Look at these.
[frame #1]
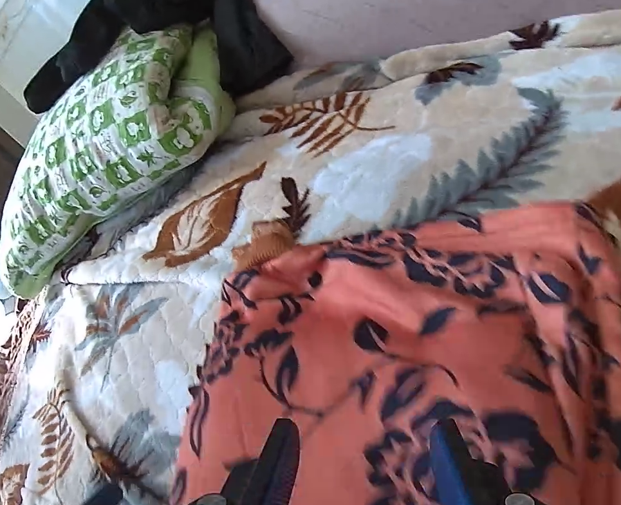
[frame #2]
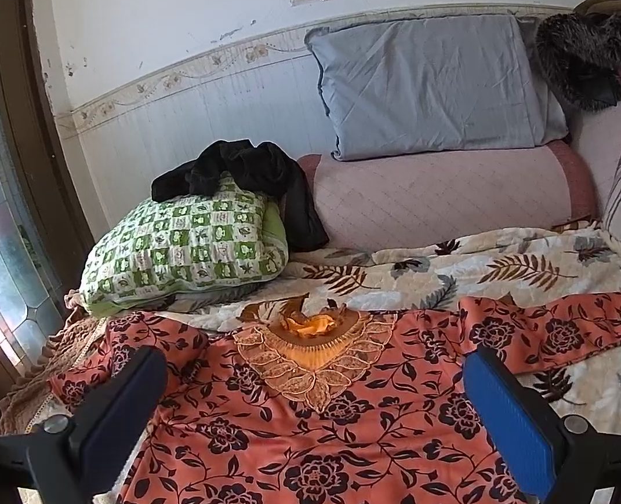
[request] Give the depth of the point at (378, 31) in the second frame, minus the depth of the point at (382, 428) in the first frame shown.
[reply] 61.7 centimetres.
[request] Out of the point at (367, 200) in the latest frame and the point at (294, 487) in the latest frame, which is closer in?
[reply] The point at (294, 487) in the latest frame.
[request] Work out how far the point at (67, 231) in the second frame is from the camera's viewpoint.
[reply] Roughly 110.8 centimetres.
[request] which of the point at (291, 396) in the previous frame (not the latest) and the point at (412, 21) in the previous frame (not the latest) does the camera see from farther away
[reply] The point at (412, 21) in the previous frame (not the latest).
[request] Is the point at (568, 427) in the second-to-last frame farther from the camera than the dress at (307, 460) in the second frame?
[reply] No.
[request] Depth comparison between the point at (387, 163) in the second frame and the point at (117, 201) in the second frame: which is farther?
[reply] The point at (117, 201) in the second frame.
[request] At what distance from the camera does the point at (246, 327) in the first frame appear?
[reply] Roughly 22.8 centimetres.
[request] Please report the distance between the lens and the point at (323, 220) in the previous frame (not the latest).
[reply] Roughly 32.0 centimetres.
